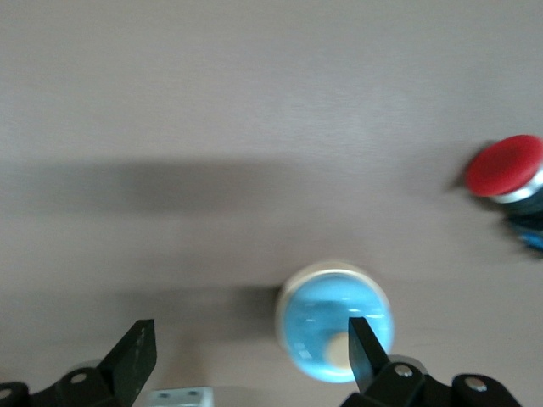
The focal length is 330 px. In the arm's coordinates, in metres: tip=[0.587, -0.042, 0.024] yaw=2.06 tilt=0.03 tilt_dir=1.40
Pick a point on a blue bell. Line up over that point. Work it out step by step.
Blue bell: pixel (333, 320)
Spot straight below the gripper: (253, 300)
Offset right in the image ≈ 0.041 m
Offset up in the image ≈ 0.002 m
Image right, in the arm's axes = (cos(yaw), sin(yaw)) = (cos(2.06), sin(2.06)) = (-0.470, 0.883)
Image up, in the arm's axes = (-sin(yaw), cos(yaw)) = (-0.883, -0.470)
Move = offset right × image right + offset up × image up = 0.041 × (-0.470, 0.883) + 0.002 × (-0.883, -0.470) = (-0.021, 0.035) m
Goal = tip + move = (0.587, -0.042) + (-0.021, 0.035) = (0.566, -0.007) m
Length of the move = √((-0.021)² + 0.035²) = 0.041 m
Lined up before the move (within 0.02 m)? 0.041 ≥ 0.02, so no
